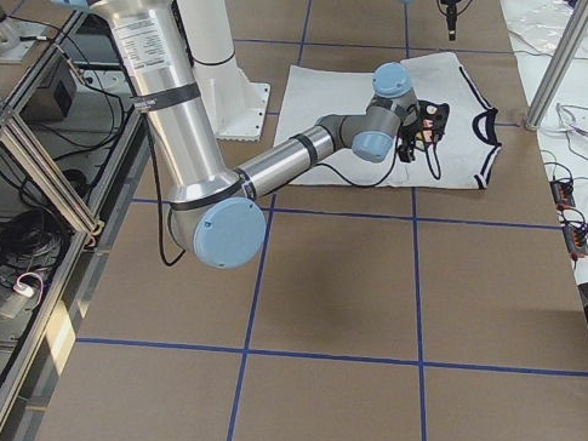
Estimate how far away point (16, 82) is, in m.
1.618
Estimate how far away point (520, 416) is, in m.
0.944
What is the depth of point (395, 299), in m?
1.095
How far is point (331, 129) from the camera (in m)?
0.979
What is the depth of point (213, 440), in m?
0.916
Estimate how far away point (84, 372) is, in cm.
99.4
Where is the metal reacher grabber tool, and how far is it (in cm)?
(566, 119), 162.1 cm
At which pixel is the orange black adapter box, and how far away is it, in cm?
(561, 190), 138.4 cm
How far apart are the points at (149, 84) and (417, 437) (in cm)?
81.9
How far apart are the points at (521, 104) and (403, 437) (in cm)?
114.0
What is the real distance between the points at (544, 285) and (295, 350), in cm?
63.9
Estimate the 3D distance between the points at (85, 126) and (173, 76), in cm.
221.4
